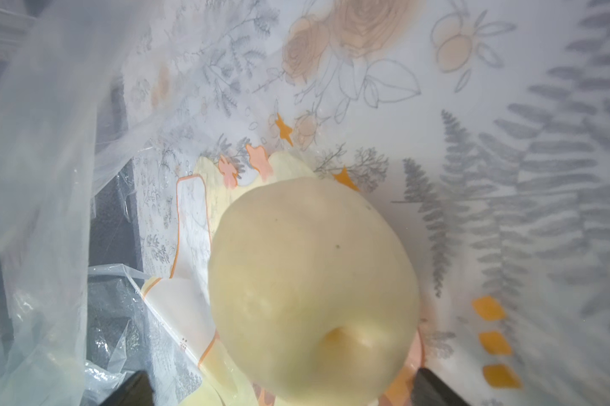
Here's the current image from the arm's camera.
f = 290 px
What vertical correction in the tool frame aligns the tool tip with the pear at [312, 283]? Up 1.3 inches
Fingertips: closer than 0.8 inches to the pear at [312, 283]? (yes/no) No
